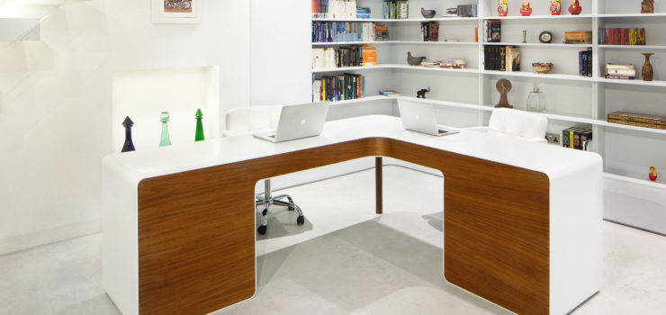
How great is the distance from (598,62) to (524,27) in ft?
3.16

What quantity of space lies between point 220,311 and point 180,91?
2.35 m

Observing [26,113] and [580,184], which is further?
[26,113]

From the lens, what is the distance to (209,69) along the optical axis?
466 cm

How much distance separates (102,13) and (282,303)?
252 cm

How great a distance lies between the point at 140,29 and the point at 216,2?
28.6 inches

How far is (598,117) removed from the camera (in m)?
4.51

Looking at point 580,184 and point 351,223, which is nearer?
point 580,184

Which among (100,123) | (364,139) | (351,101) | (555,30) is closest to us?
(364,139)

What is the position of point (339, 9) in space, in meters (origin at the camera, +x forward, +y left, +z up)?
(5.63, -0.07, 1.60)

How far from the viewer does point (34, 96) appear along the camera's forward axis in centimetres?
368

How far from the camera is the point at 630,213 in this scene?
4.13 meters

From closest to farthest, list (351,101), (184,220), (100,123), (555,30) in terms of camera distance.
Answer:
(184,220) → (100,123) → (555,30) → (351,101)

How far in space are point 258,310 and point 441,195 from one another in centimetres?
259

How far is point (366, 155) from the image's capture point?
11.1ft

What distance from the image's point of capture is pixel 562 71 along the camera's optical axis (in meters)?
4.89

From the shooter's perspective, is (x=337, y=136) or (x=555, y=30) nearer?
(x=337, y=136)

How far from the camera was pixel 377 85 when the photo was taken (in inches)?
254

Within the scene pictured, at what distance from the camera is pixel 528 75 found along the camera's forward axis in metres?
4.95

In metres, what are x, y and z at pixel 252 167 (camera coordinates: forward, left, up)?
(2.85, 0.44, -0.06)

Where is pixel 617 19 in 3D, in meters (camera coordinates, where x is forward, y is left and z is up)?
(4.32, -2.37, 1.15)

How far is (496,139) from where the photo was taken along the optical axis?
328cm

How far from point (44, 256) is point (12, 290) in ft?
1.82
